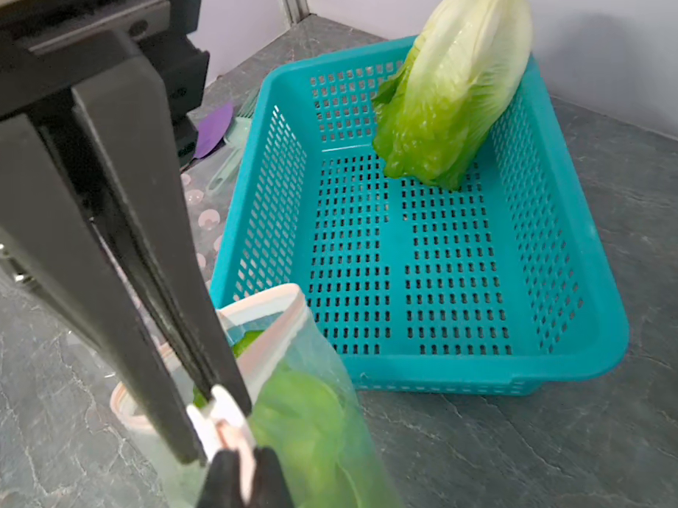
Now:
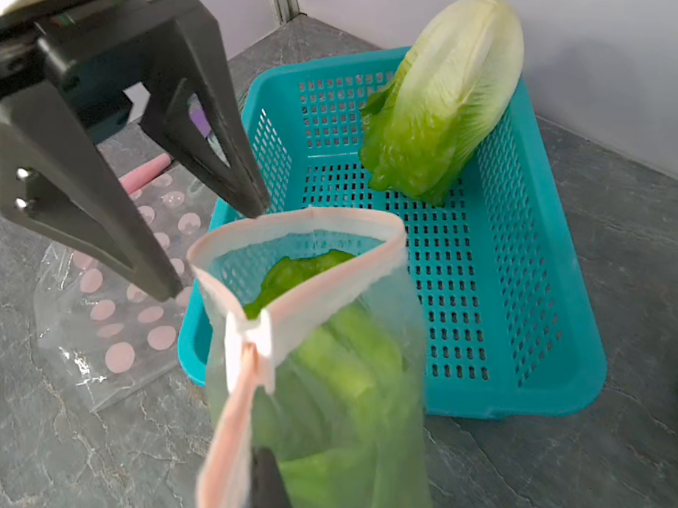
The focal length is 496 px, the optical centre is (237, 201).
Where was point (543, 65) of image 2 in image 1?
[554, 43]
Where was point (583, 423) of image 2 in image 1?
[612, 391]
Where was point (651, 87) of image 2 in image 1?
[665, 55]
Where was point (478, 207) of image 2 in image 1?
[494, 188]
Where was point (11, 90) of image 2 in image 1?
moved
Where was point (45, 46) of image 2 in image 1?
moved
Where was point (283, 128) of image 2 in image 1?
[297, 124]
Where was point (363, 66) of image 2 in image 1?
[373, 57]
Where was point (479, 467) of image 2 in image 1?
[507, 439]
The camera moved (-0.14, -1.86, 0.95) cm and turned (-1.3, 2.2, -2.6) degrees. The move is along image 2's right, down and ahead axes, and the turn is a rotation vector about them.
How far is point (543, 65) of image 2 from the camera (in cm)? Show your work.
In image 1: (554, 43)
Lens distortion: small, but non-square pixels can throw off triangulation
Depth ≈ 52.5 cm
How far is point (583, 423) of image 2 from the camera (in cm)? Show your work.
In image 1: (612, 391)
Lens distortion: small, but non-square pixels can throw off triangulation
Depth ≈ 34.9 cm
